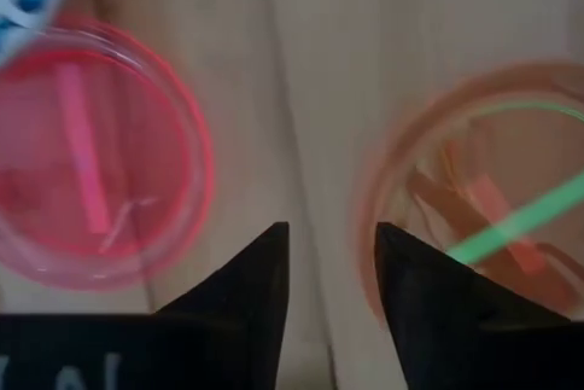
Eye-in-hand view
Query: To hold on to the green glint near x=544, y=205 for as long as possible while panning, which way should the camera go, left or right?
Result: right
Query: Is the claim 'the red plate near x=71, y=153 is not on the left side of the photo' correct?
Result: no
